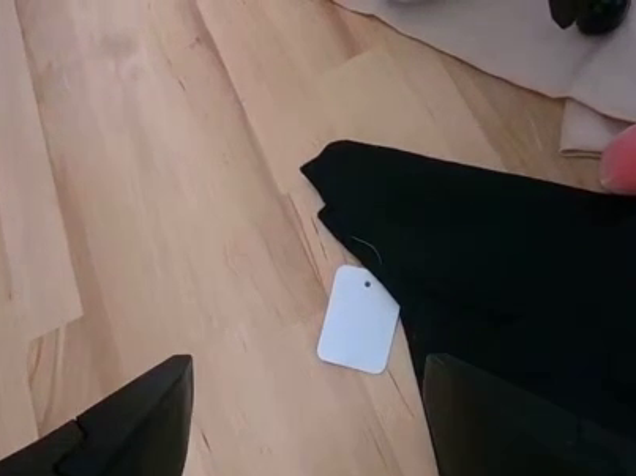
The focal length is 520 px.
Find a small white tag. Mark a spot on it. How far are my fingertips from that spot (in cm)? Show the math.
Where the fingertips would meet: at (319, 376), depth ~ 10.9 cm
Small white tag: at (360, 320), depth ~ 26.3 cm
Ahead = object depth - fingertip depth = 26.3 - 10.9 = 15.4 cm
Right of the fingertips ~ 3.6 cm
Down from the fingertips ~ -0.2 cm
Distance = sqrt(ahead**2 + right**2 + down**2) = sqrt(15.4**2 + 3.6**2 + (-0.2)**2) = 15.8 cm
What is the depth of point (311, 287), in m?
0.277
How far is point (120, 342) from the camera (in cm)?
30.3
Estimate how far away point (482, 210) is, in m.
0.258
